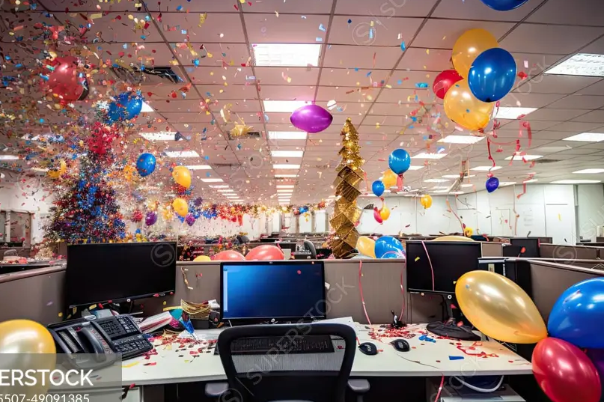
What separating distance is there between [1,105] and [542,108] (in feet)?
23.5

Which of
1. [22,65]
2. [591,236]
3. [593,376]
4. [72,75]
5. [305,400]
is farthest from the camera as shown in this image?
[591,236]

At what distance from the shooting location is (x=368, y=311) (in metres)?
2.05

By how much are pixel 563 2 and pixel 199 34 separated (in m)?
2.85

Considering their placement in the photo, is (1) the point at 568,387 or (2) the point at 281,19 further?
(2) the point at 281,19

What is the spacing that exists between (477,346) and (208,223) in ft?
56.8

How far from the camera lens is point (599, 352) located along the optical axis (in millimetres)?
1363

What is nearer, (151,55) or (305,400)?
(305,400)

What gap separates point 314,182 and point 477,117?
8.13 metres

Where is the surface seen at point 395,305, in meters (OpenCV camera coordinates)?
(0.61, 0.69, 2.08)

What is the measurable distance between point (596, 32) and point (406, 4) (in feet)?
5.92

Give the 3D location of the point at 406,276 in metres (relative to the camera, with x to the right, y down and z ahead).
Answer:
(0.67, 0.49, 2.05)

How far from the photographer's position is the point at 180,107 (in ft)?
14.0

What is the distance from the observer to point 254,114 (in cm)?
468

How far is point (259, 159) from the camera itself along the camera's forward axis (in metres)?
7.29

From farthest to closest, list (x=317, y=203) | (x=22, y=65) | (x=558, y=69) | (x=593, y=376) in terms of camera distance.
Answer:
(x=317, y=203) > (x=558, y=69) > (x=22, y=65) > (x=593, y=376)

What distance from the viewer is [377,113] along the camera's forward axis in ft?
15.5

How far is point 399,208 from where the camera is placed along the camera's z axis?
15856 millimetres

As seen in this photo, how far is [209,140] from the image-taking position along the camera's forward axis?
578 cm

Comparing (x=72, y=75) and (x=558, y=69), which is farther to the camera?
(x=558, y=69)

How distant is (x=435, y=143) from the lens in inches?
250

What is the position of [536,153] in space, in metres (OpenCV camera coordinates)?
(5.26, -1.06, 7.51)

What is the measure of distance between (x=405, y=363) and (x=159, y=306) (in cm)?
149
